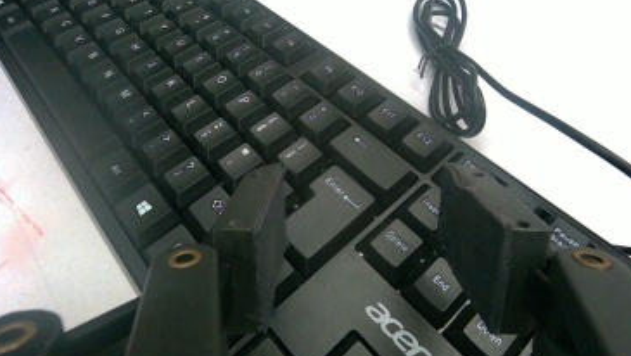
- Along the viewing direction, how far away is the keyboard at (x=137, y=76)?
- 181 millimetres
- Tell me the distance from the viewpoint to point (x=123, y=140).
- 164 millimetres
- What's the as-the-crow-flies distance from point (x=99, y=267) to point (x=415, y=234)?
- 121 millimetres
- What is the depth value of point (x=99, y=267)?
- 149 millimetres
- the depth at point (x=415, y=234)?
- 127 millimetres
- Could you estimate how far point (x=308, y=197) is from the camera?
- 140 millimetres
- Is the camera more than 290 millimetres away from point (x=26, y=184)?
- No
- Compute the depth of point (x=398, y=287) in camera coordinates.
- 123 millimetres
